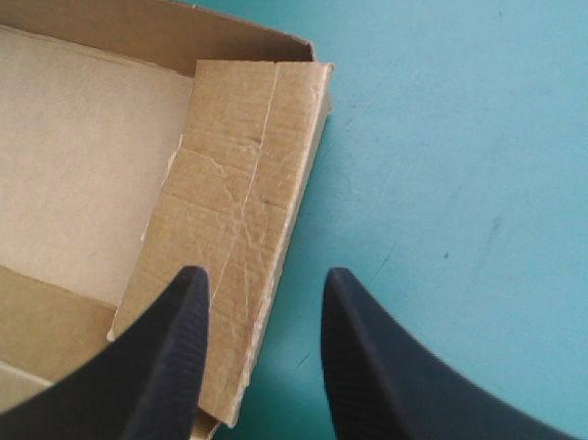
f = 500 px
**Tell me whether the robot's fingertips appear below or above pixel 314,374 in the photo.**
Above

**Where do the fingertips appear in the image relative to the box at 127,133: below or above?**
Below

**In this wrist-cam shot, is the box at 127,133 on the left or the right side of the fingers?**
left

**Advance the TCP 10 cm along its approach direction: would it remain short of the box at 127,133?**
Yes

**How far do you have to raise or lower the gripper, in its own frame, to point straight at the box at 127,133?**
3.0 cm down

